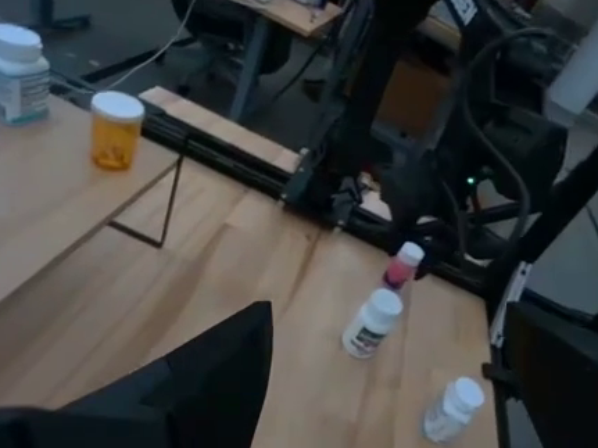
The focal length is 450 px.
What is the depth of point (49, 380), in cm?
42.7
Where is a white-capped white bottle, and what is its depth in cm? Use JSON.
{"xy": [454, 408], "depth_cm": 52.6}
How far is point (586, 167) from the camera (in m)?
0.673
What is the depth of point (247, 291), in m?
0.615
